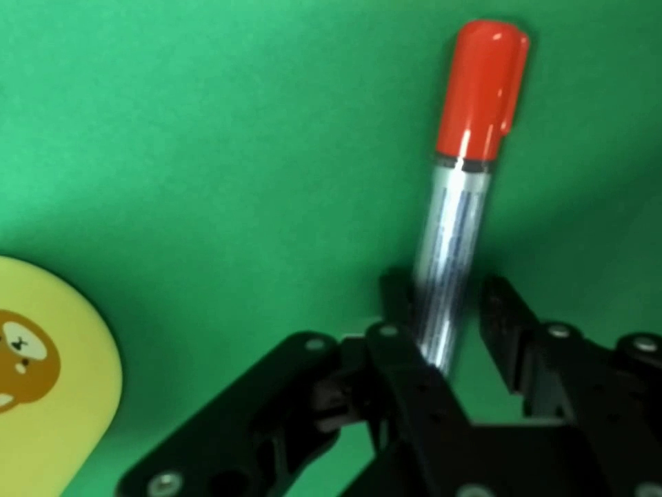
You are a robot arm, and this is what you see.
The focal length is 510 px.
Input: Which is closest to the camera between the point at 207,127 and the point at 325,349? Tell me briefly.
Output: Going with the point at 325,349.
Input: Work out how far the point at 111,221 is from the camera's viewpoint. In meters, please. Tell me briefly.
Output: Close to 0.175 m.
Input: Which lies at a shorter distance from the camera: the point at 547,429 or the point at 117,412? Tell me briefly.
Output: That would be the point at 547,429.
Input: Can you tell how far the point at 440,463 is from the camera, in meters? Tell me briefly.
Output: Roughly 0.075 m from the viewpoint.
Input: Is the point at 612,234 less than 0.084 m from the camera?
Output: no
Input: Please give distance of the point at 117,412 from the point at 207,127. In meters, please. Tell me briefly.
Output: approx 0.118 m
